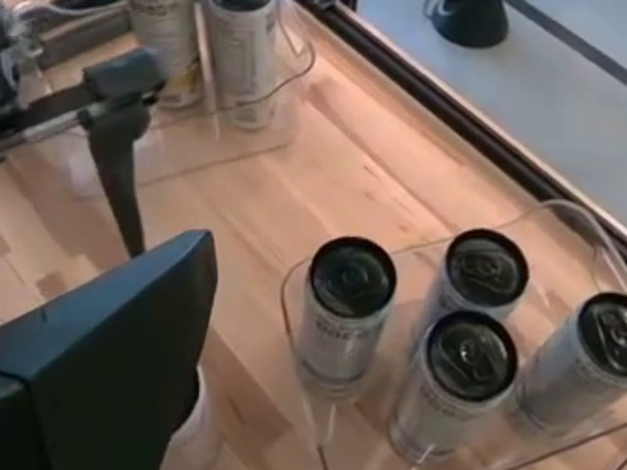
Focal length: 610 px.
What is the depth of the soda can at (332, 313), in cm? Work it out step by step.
Real size ≈ 5.0 cm
Edges: (304, 309), (383, 322)
Size in the image = √((383 − 304)² + (322 − 309)²) = 80 px
Depth = focal length × real size / size in the image = 610 × 5.0 / 80 = 38.1 cm
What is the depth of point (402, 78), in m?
0.690
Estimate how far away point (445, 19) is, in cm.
200.1
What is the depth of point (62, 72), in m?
0.642
